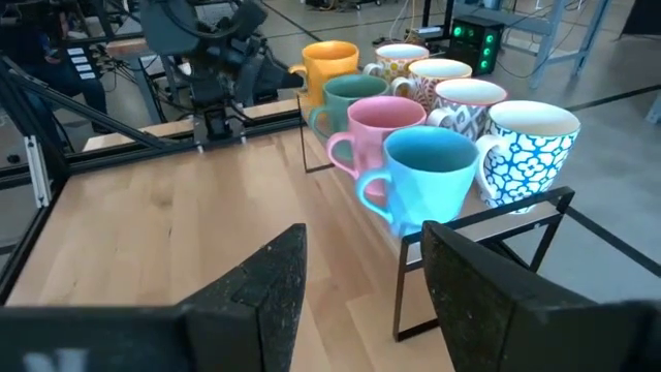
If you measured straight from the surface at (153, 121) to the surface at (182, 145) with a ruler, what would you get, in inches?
approx. 63.3 inches

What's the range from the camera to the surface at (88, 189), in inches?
approx. 28.2 inches

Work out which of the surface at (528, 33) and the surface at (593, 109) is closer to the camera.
the surface at (593, 109)

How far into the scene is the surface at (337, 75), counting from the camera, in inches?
approx. 20.0 inches

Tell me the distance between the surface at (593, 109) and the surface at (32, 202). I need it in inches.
approx. 129.3 inches

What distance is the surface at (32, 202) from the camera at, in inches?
approx. 27.3 inches

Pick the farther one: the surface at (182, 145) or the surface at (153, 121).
the surface at (153, 121)

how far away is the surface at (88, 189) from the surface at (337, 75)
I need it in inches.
approx. 23.4 inches

